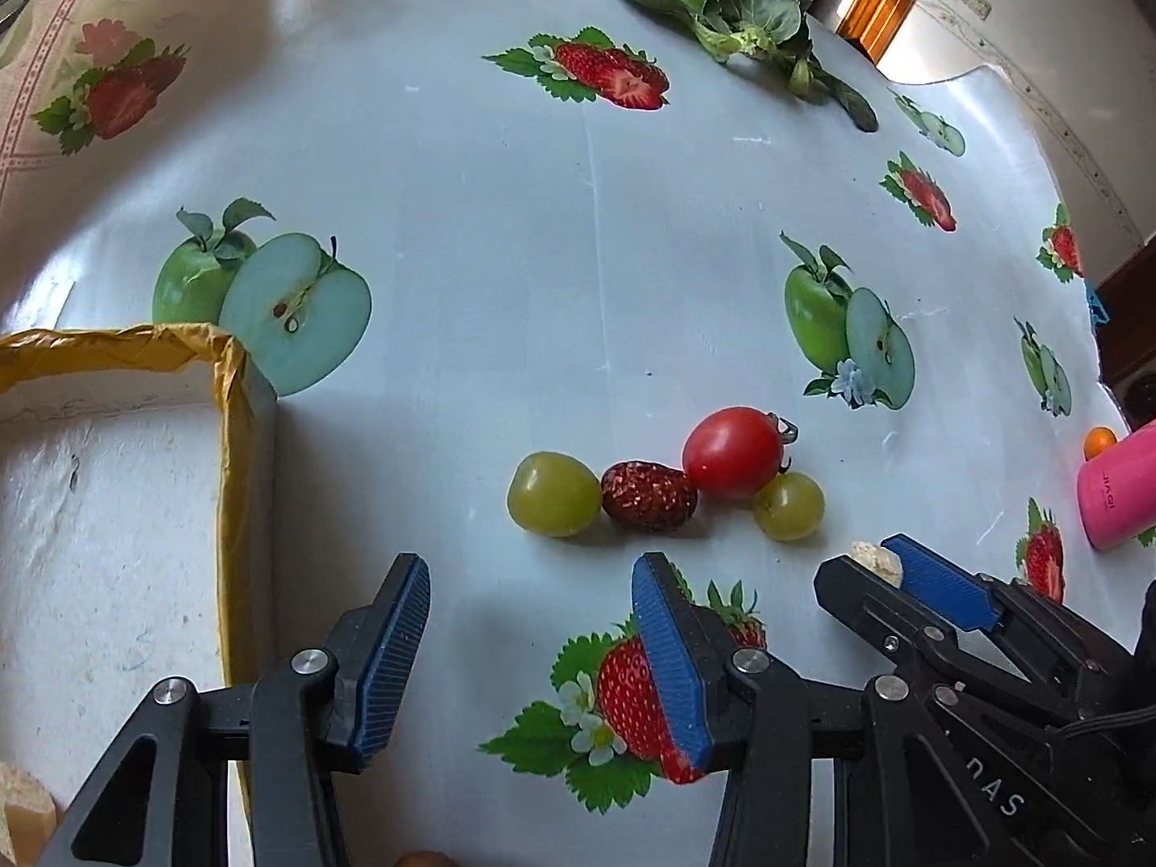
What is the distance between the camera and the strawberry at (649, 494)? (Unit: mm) Approximately 138 millimetres.
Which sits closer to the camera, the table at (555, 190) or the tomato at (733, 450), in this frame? The tomato, I think.
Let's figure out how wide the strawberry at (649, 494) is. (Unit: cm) My estimate is 2.1 centimetres.
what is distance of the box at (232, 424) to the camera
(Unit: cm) Its depth is about 10.6 centimetres.
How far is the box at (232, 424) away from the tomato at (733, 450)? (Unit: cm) Around 13.8 centimetres.
